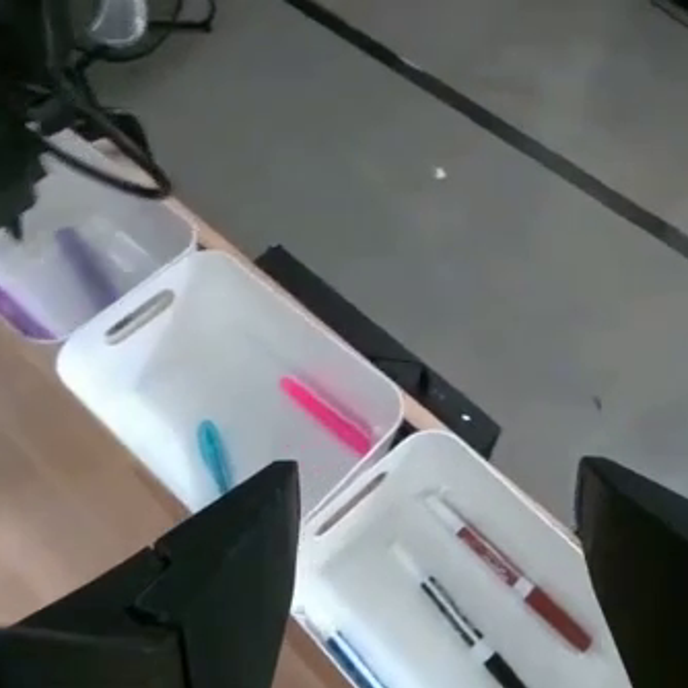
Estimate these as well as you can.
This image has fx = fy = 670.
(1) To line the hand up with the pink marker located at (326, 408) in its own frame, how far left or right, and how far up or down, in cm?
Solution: Move 5.2cm to the left and 14.0cm down.
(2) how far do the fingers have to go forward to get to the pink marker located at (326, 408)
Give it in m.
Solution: Around 0.350m to go.
